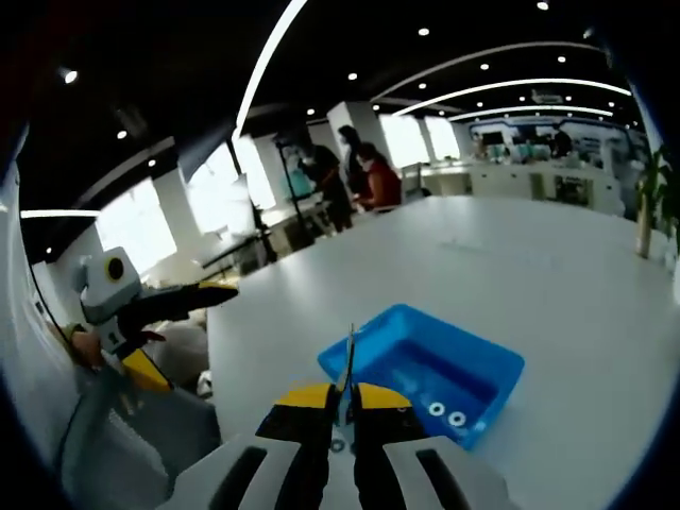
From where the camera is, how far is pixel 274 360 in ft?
1.023

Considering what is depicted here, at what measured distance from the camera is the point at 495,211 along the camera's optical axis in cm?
64.0

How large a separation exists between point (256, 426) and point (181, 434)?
100 millimetres

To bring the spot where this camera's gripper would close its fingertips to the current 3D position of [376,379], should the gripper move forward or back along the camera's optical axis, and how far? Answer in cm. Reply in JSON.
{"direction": "forward", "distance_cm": 10.8}

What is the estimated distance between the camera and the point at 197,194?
3.193 meters

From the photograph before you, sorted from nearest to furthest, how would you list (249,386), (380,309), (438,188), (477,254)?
1. (249,386)
2. (380,309)
3. (477,254)
4. (438,188)

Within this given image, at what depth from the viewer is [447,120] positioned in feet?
15.288

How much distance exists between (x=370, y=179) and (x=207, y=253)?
1.405 meters

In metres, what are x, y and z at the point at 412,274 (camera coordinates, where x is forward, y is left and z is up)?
(0.432, -0.138, -0.002)

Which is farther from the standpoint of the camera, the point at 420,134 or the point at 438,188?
the point at 420,134

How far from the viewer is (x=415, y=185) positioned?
188.5 cm

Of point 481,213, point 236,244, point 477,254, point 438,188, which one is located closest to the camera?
point 477,254

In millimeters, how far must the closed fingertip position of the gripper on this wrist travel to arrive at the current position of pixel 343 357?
108

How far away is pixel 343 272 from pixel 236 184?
624 mm

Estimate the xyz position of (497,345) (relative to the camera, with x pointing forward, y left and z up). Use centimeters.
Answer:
(16.0, -13.8, -6.5)

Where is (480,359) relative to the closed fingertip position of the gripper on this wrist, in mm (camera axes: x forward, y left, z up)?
(55, -132, -23)

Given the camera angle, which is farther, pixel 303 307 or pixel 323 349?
pixel 303 307

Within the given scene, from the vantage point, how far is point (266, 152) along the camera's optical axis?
3.604 metres

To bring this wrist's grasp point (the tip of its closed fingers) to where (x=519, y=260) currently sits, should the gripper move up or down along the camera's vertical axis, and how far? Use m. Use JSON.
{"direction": "up", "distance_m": 0.087}

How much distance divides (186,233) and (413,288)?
13.553ft

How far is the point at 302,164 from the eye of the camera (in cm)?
190.1

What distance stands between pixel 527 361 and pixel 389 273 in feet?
1.061

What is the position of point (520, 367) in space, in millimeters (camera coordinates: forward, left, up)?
(133, -147, -78)

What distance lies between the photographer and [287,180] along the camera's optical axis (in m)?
1.863

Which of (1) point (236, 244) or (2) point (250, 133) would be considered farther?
(2) point (250, 133)

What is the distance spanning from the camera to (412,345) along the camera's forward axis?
26.2 cm

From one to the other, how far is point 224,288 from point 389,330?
0.202m
